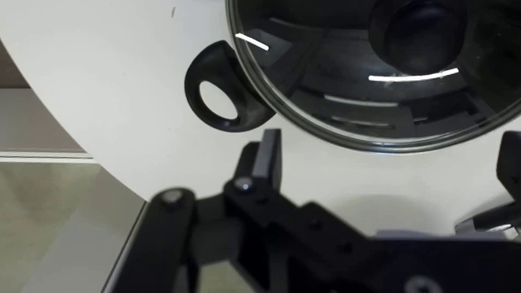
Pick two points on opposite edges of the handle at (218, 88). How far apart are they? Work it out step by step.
Physical size ≈ 7.3 cm
Opposite edges: (197, 56), (246, 130)
Size in pixels = √((246 - 197)² + (130 - 56)²) = 89 px
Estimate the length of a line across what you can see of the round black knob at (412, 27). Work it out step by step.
Physical size ≈ 5.2 cm
Opposite edges: (369, 27), (464, 27)
Size in pixels = 464 - 369 = 95 px
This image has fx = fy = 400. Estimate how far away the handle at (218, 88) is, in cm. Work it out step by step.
Depth = focal length × physical size / size in pixels = 400 × 7.3 / 89 = 32.8 cm
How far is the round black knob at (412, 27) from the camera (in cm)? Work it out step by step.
Depth = focal length × physical size / size in pixels = 400 × 5.2 / 95 = 21.9 cm
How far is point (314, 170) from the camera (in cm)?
52.8
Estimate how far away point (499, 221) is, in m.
0.52
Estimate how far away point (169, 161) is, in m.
0.54
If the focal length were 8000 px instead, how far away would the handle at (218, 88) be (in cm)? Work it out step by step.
Depth = focal length × physical size / size in pixels = 8000 × 7.3 / 89 = 656.2 cm
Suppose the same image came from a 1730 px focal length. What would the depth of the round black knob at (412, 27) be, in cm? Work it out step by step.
Depth = focal length × physical size / size in pixels = 1730 × 5.2 / 95 = 94.7 cm
